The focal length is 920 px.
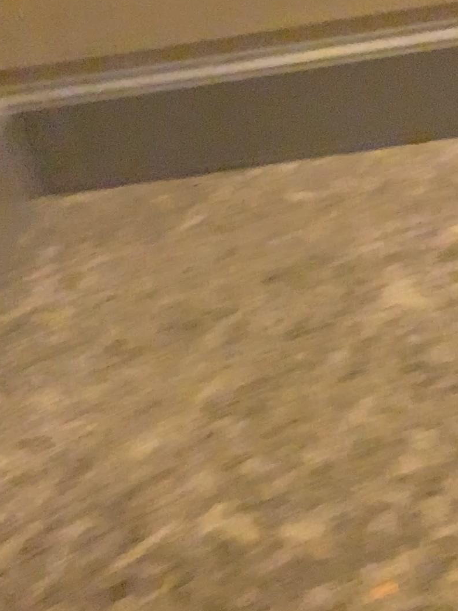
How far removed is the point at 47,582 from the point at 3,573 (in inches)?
3.1

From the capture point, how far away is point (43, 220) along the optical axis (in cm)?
250

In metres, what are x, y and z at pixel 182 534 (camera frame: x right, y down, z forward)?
(-0.07, 0.35, 1.41)

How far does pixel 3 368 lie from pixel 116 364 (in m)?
0.25

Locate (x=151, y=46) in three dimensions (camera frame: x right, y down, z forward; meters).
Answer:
(-0.21, -0.70, 2.59)

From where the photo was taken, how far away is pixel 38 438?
5.57 feet

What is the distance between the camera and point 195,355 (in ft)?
6.05

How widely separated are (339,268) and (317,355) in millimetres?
343

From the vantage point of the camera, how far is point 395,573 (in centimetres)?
126

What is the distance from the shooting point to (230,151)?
2660mm

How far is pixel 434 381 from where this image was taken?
1629mm

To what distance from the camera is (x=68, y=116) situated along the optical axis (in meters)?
2.64

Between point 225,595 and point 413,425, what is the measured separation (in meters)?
0.45

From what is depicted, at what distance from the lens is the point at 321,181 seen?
2.50 meters

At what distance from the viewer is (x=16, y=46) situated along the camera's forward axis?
2.58 meters

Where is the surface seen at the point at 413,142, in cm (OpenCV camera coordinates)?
(52, -46, 261)
